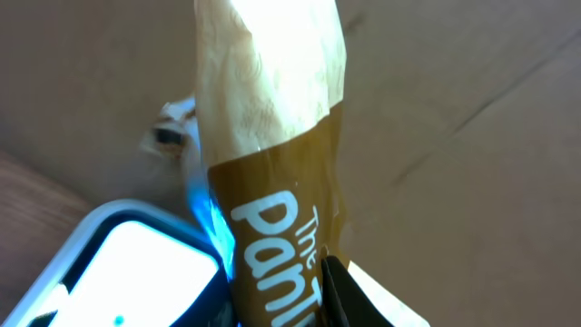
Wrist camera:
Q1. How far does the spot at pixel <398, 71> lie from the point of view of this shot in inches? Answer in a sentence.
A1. The camera is 6.8 in from the spot at pixel <398, 71>.

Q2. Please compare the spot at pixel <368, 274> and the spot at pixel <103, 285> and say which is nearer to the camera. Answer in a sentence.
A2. That's the spot at pixel <103, 285>.

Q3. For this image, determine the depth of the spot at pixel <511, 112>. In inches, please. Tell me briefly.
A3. Looks like 6.9 in.

